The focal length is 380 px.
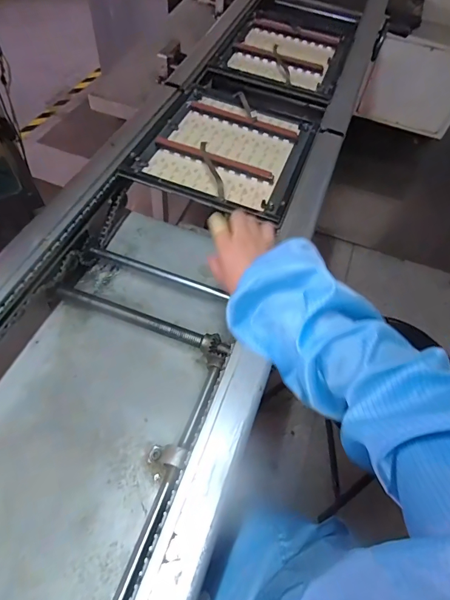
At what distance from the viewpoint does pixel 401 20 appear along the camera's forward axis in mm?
1435

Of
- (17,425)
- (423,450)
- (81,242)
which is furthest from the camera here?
(81,242)

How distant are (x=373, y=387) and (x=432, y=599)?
0.197m

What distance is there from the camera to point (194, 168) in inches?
24.82

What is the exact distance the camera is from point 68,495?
449 millimetres

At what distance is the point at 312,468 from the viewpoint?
112.5 cm

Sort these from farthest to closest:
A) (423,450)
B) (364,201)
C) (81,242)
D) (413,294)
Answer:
(364,201)
(413,294)
(81,242)
(423,450)

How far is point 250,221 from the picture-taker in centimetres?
48.2

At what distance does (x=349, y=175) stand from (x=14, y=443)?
2.067 meters

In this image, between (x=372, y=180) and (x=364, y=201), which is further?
(x=372, y=180)

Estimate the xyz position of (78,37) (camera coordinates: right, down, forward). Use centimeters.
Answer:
(-72.2, -129.6, 186.0)

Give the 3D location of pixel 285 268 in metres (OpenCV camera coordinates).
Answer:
(0.065, -0.034, 0.407)

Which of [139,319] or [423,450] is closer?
[423,450]

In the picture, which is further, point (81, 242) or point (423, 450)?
point (81, 242)

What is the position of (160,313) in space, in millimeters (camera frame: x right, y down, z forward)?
(-103, 21, 604)

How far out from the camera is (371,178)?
2024 millimetres

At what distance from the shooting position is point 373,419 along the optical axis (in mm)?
361

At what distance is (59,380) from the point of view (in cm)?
52.3

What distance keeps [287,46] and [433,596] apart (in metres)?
1.011

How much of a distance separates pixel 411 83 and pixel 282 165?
1.232m

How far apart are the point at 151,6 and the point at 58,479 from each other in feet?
5.538

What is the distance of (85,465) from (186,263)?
34.2cm

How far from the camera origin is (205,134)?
0.684 meters
